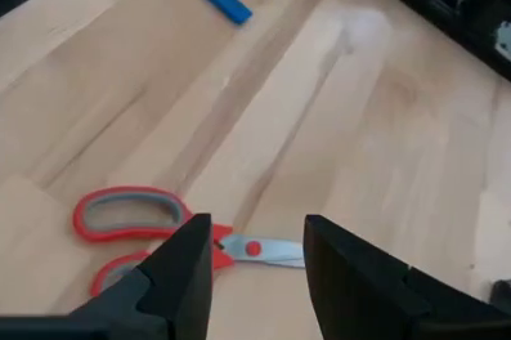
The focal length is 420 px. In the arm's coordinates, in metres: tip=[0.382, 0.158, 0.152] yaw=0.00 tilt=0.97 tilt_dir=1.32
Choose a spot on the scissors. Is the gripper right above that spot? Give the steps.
Scissors: at (237, 247)
Going straight down, the gripper lands at: (141, 332)
Offset right in the image ≈ 0.059 m
Offset up in the image ≈ 0.056 m
Image right, in the arm's axes = (cos(yaw), sin(yaw)) = (cos(0.00), sin(0.00)) = (1.000, 0.000)
Image up, in the arm's axes = (-sin(yaw), cos(yaw)) = (0.000, 1.000)
Move = offset right · image right + offset up · image up = 0.059 · (1.000, 0.000) + 0.056 · (0.000, 1.000) = (0.059, 0.056) m
Goal = tip + move = (0.382, 0.158) + (0.059, 0.056) = (0.441, 0.214) m
Distance to move = √(0.059² + 0.056²) = 0.081 m
Lined up (within 0.02 m)? 0.081 ≥ 0.02, so no
